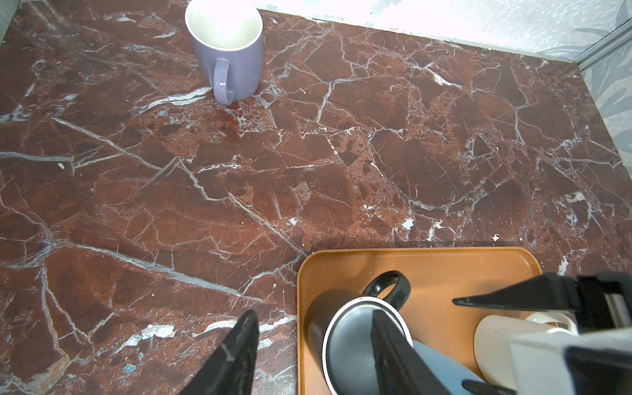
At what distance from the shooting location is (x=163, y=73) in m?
0.321

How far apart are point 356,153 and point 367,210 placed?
87mm

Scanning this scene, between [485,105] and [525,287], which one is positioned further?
[485,105]

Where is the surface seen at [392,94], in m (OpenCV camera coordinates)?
(0.140, -0.172, 0.401)

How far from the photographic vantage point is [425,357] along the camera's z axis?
23.3 cm

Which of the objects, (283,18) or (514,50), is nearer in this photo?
(283,18)

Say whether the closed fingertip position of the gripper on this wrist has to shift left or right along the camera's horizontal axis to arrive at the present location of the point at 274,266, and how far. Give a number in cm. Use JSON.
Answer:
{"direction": "left", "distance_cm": 5.1}

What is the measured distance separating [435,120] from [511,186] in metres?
0.174

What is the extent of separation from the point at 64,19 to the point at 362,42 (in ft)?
1.508

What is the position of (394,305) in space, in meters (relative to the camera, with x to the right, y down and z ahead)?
(0.074, 0.095, 0.206)

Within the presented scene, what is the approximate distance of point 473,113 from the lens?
432mm

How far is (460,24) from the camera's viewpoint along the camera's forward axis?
488 millimetres

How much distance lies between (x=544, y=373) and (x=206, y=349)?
274 mm

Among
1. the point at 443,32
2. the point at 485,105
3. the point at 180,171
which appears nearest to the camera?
the point at 180,171

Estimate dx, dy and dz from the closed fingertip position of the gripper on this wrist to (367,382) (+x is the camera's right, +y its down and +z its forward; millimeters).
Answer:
(42, 87, 81)

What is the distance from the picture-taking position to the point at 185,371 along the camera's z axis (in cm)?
23.2

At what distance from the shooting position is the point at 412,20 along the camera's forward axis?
0.473m

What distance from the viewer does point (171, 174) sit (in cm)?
28.4

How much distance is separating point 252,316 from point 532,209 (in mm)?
512

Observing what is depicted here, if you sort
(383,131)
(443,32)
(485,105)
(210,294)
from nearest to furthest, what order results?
1. (210,294)
2. (383,131)
3. (485,105)
4. (443,32)

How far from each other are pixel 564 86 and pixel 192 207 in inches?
32.26

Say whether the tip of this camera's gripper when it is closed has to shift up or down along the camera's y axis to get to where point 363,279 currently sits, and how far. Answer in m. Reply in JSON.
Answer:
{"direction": "down", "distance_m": 0.051}

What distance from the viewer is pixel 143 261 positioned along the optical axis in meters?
0.251

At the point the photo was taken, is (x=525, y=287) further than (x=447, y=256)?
No

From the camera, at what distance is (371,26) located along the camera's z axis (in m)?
0.441

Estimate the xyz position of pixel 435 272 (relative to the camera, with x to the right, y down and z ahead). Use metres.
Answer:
(0.173, 0.102, 0.318)

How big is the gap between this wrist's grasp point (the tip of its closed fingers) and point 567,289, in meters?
0.179
